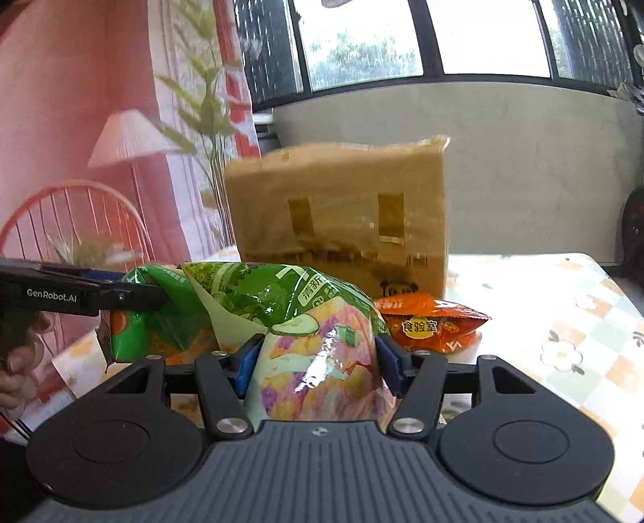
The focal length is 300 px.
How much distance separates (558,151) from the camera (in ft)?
3.58

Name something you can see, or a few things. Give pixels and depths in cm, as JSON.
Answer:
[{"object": "green-and-pastel glossy crisp bag", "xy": [317, 354], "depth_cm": 10.9}]

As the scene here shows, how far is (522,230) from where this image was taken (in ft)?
4.46

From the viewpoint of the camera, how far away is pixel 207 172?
0.80 metres

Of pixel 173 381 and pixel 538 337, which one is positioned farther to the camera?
pixel 538 337

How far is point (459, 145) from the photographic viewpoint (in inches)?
51.36

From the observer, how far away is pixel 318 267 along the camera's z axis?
39.6 centimetres

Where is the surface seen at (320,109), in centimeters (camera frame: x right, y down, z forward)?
(1.0, -84.5, 146.3)

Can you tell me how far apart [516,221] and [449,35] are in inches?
42.81

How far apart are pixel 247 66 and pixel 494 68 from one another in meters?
1.54

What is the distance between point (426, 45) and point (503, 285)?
59.17 inches

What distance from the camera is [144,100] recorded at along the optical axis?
1.860 feet

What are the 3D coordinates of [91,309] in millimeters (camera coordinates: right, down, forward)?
(-144, 27, 150)

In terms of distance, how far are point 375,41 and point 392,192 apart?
5.155 ft

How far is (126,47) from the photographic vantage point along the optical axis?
47.6cm

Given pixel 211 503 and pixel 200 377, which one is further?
pixel 200 377

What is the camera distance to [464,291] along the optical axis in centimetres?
43.5

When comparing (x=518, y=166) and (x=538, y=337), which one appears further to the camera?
(x=518, y=166)
